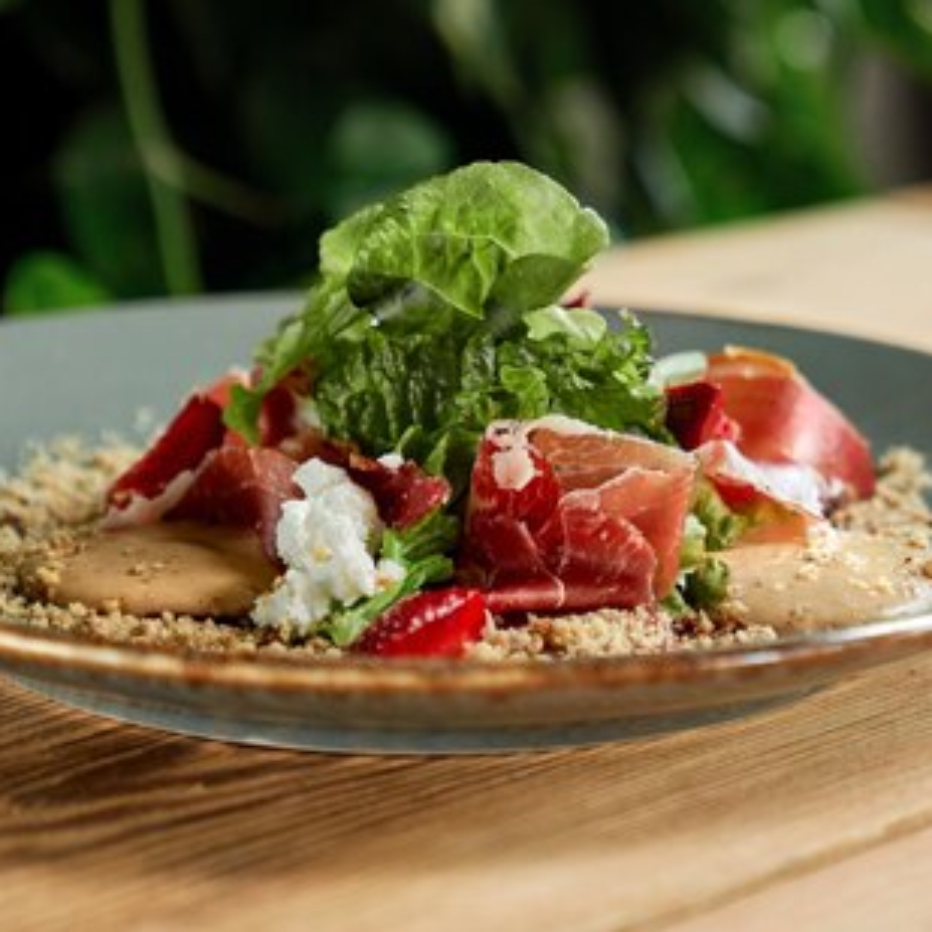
range to the lettuce at 462,321 (centimeters):
65.2
the lettuce at 462,321 distance from the salad at 462,472 (centimeters):
2.8
depth at the salad at 462,472 (centimeters):
64.7
point 318,493 depth (from camera) (centimeters):
63.0
point 577,613 camera distance (centimeters):
62.3
measured depth of point 384,342 (centimeters):
65.3
